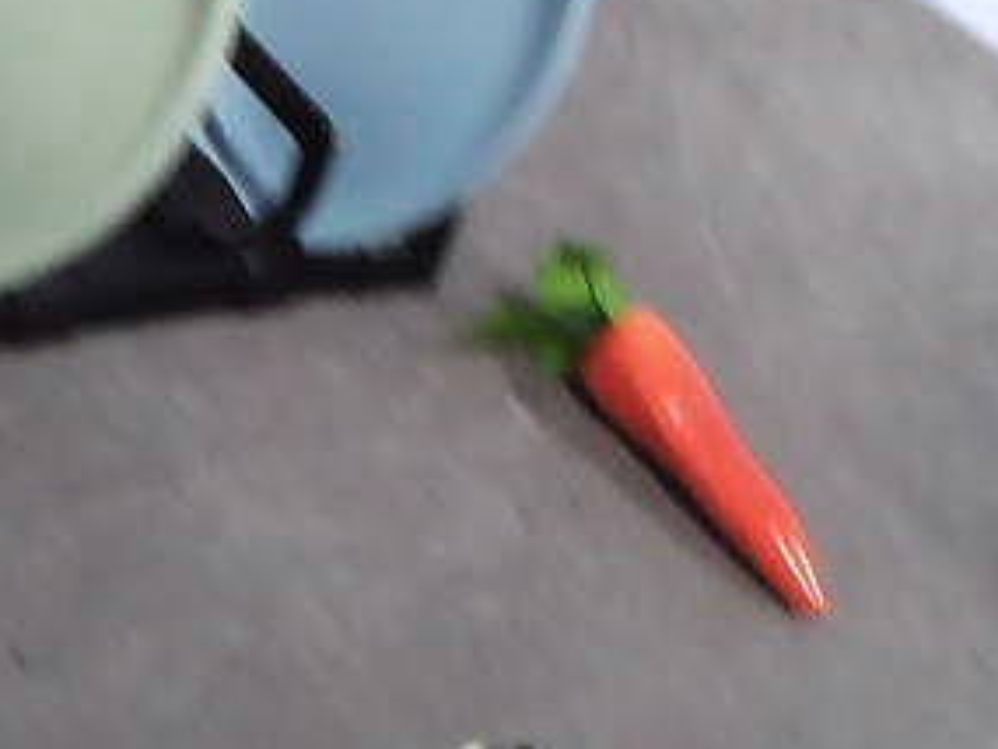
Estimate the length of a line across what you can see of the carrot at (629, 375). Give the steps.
True size ≈ 14.6 cm
Edges: (530, 288), (801, 526)
Size in the image = √((801 − 530)² + (526 − 288)²) = 361 px
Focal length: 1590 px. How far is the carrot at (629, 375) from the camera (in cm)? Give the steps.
Distance = focal length × true size ÷ size in the image = 1590 × 14.6 ÷ 361 = 64.3 cm
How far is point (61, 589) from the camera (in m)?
0.479
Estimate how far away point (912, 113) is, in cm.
96.2
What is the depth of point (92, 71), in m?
0.532
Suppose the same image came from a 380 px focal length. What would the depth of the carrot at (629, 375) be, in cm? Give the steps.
Distance = focal length × true size ÷ size in the image = 380 × 14.6 ÷ 361 = 15.4 cm
